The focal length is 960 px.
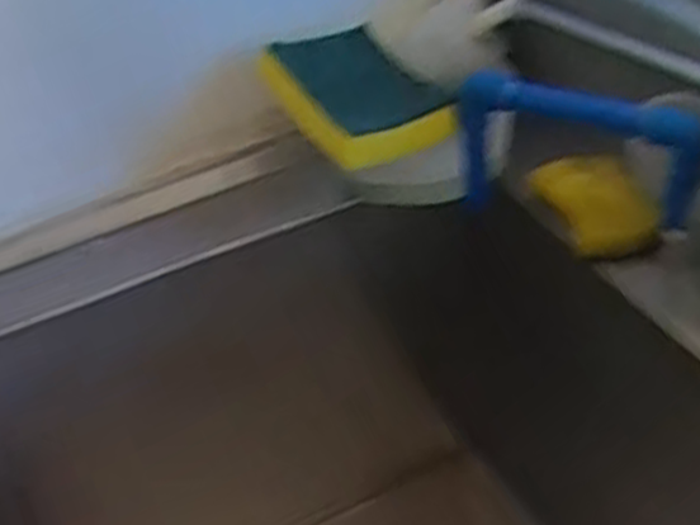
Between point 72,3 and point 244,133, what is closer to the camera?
point 72,3

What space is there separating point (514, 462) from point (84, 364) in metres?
0.47

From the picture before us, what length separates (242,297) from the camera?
79.5 centimetres

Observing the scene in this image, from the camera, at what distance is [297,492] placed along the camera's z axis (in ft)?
3.20

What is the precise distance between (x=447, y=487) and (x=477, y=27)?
482 mm

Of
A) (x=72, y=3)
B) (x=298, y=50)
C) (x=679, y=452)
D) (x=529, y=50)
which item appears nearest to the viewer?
(x=72, y=3)

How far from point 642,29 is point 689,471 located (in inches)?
18.00

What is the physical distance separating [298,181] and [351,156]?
125 mm

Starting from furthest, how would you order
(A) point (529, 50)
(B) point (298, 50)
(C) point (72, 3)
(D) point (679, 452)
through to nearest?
1. (D) point (679, 452)
2. (A) point (529, 50)
3. (B) point (298, 50)
4. (C) point (72, 3)

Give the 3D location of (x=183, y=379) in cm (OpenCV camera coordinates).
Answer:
(-14.4, 10.1, 83.9)

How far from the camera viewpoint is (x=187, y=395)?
85.3cm

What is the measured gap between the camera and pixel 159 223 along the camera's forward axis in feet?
2.58

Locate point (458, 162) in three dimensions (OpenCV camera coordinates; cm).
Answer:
(8.2, -7.5, 72.4)

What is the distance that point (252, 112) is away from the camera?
0.80 m

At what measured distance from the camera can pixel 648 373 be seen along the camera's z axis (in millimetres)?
957

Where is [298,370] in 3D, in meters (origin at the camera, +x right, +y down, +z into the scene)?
(-0.047, 0.100, 0.892)

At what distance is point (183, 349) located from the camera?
811 millimetres

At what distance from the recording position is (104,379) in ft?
2.59

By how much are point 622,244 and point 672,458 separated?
16.04 inches

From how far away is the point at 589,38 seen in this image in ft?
2.72

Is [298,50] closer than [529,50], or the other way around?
[298,50]

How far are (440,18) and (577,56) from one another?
0.14 meters
